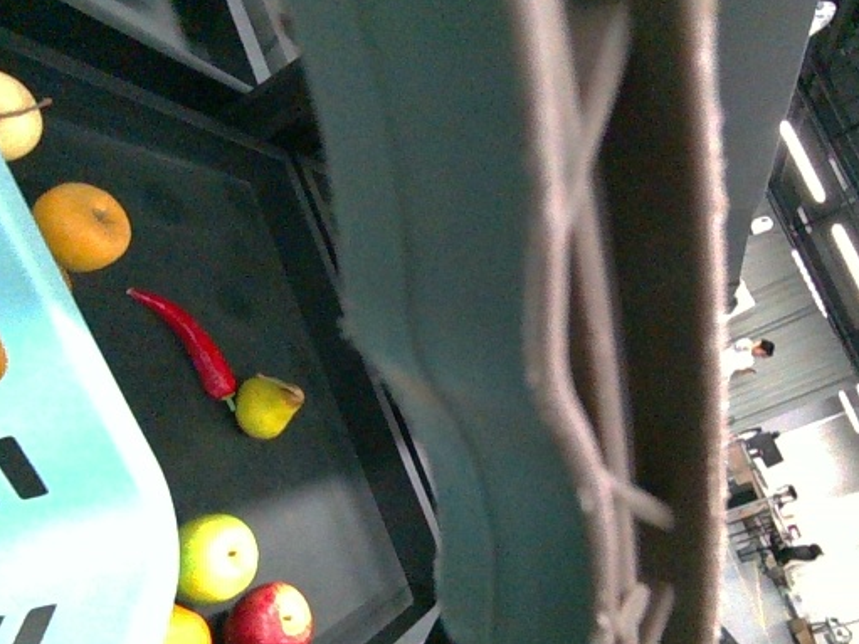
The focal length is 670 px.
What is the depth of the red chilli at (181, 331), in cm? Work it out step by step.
Physical size ≈ 13.1 cm
Endpoints: (151, 293), (233, 395)
Size in pixels = sqrt((233 - 151)^2 + (395 - 293)^2) = 131 px
Distance = focal length * physical size / size in pixels = 670 * 13.1 / 131 = 67.0 cm
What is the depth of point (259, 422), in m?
0.72
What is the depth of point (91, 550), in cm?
20.6
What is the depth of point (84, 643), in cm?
18.9
